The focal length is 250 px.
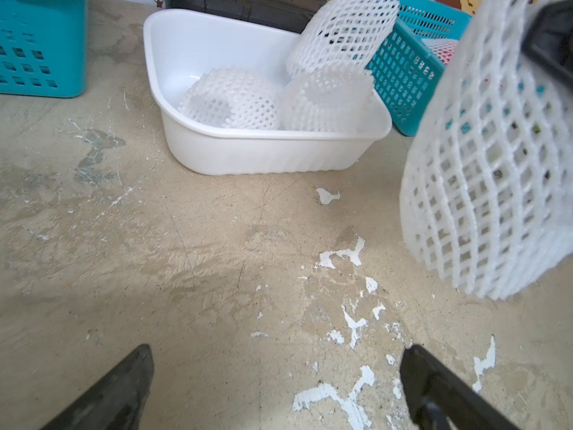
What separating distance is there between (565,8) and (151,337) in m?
0.25

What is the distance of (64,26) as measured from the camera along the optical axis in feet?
0.58

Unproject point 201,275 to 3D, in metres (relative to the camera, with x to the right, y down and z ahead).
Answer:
(-0.066, 0.044, 0.195)

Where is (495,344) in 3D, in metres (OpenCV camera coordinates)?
(0.212, 0.123, 0.265)

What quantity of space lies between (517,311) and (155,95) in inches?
16.61

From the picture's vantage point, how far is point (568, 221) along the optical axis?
0.12 metres

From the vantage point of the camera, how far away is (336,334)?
0.21 metres

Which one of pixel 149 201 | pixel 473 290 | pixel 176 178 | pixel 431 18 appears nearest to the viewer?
pixel 473 290

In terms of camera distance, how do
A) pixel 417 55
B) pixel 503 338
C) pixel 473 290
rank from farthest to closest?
1. pixel 417 55
2. pixel 503 338
3. pixel 473 290

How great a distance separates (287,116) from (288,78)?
0.464ft

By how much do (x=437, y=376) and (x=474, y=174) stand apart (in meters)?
0.09

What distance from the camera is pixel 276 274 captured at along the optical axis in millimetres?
218

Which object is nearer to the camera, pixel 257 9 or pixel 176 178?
pixel 176 178

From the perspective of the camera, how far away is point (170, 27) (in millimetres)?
246

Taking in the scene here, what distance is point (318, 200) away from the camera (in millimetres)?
279

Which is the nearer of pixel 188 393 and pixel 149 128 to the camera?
pixel 188 393

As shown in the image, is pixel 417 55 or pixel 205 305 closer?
pixel 205 305

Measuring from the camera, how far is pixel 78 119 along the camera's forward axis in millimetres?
224

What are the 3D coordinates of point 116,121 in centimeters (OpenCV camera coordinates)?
(-16.2, -8.3, 23.7)

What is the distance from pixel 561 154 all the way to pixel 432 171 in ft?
0.15

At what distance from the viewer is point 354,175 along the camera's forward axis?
0.32 metres

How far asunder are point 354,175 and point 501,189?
8.08 inches

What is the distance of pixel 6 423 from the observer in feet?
0.41
